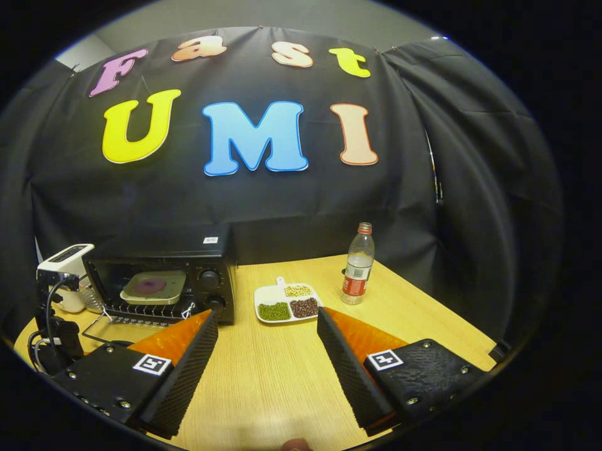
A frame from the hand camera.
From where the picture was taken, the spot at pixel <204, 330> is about 10 centimetres away.
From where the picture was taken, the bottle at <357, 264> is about 43 centimetres away.
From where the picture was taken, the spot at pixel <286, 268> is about 65 centimetres away.
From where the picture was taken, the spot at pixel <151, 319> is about 28 centimetres away.
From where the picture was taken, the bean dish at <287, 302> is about 44 centimetres away.
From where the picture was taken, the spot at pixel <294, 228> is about 66 centimetres away.
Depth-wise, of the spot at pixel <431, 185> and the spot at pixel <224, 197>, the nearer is the spot at pixel <224, 197>.
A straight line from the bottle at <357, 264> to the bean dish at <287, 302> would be 19 centimetres long.
